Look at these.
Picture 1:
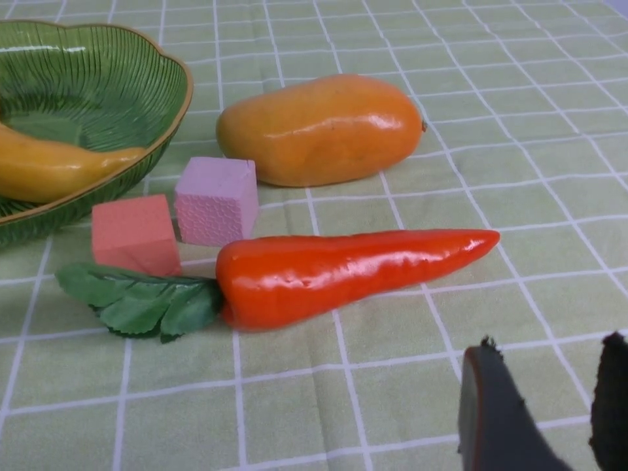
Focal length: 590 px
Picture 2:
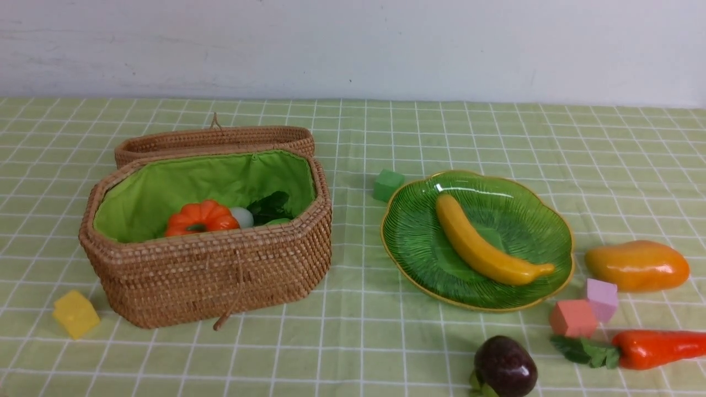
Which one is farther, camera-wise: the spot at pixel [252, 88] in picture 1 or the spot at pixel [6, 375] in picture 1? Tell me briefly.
The spot at pixel [252, 88] in picture 1 is further.
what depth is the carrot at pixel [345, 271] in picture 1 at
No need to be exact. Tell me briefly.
Approximately 0.28 m.
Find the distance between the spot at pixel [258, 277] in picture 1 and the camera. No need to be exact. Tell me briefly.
Roughly 0.26 m.
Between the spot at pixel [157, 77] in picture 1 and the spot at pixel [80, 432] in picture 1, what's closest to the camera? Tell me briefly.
The spot at pixel [80, 432] in picture 1 is nearer the lens.
